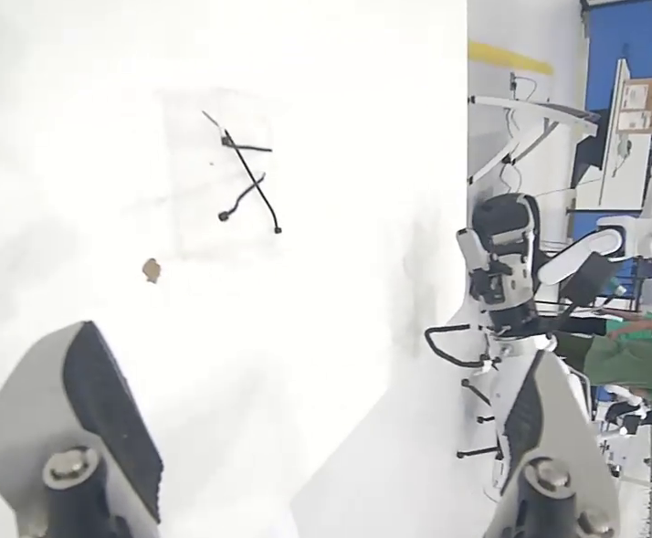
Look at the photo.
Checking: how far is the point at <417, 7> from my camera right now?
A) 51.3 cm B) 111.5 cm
A
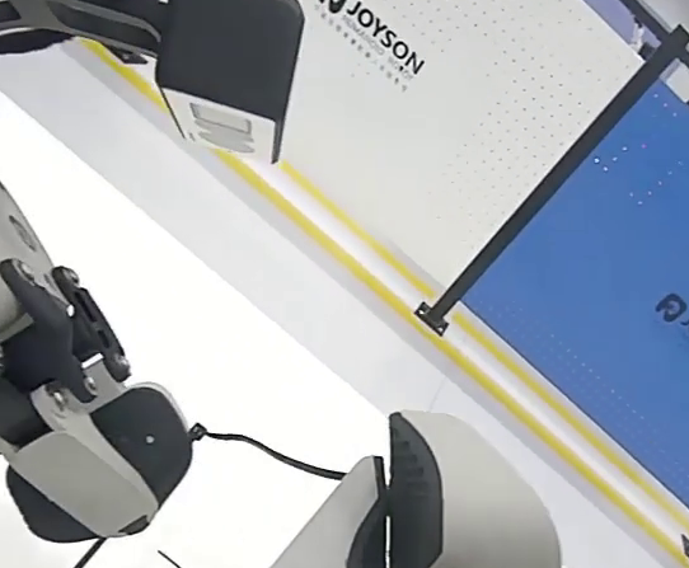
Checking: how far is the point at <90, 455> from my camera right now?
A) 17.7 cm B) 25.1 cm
A
